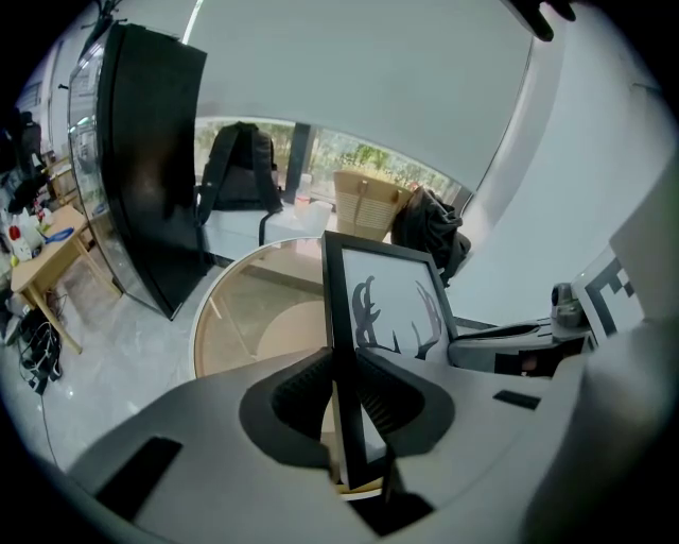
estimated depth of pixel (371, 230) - 67.2 centimeters
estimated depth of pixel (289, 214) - 68.6 centimeters
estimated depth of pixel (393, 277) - 14.9 centimeters
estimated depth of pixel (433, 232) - 54.7 centimeters
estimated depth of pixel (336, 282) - 12.9 centimeters
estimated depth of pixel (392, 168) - 88.4 centimeters
